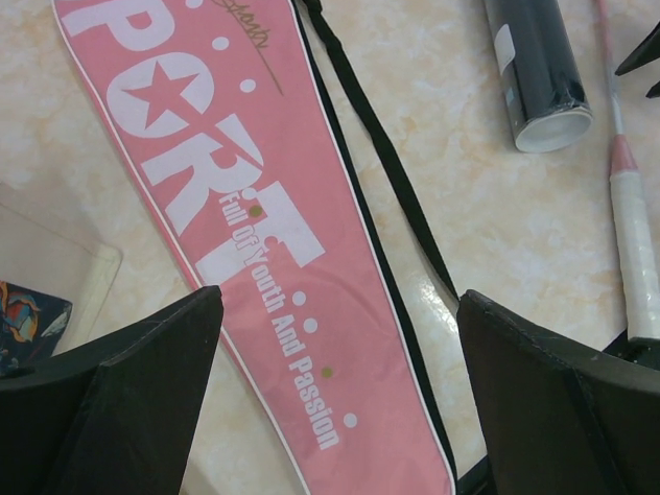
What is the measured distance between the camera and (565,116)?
0.357m

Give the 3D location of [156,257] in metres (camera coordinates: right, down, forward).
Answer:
(-0.157, 0.009, 0.369)

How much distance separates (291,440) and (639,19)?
0.590 metres

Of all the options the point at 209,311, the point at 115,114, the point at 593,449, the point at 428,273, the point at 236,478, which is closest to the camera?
the point at 593,449

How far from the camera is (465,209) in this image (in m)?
0.389

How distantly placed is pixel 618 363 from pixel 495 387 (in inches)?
1.41

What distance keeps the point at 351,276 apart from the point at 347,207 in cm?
6.1

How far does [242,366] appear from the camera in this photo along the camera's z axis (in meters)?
0.325

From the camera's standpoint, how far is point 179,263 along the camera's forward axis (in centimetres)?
35.7

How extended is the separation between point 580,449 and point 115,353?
3.68 inches

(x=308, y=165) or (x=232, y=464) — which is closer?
(x=232, y=464)

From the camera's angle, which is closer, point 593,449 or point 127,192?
point 593,449

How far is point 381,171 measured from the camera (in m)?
0.400

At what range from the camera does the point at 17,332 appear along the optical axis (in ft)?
0.918

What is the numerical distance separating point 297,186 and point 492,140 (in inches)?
8.24

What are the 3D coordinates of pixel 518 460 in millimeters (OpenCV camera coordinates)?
(46, 52, 98)

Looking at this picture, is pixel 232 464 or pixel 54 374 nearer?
pixel 54 374

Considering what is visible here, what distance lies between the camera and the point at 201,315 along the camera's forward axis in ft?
0.428

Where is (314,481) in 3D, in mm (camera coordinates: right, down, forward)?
(-11, 169, 292)

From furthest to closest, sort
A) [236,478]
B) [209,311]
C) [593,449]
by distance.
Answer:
[236,478]
[209,311]
[593,449]

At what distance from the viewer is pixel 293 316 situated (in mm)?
330

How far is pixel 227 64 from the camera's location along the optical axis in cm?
41.0

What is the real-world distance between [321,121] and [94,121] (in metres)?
0.233
